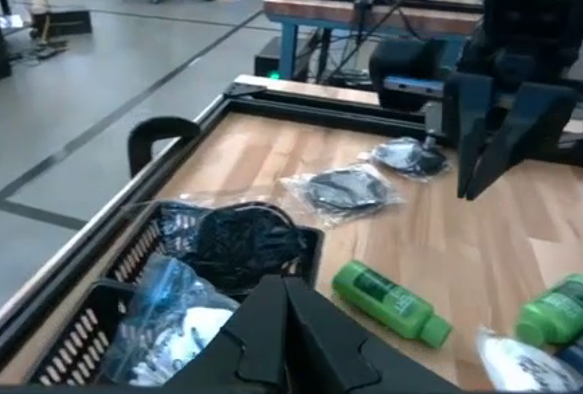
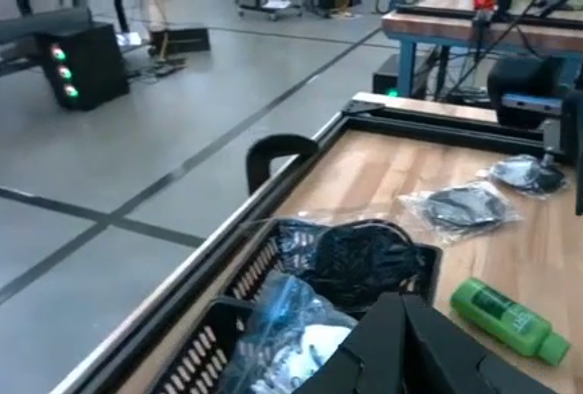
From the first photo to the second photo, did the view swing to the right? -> No
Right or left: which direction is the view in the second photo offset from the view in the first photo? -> Left
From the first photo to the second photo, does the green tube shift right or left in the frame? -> Right
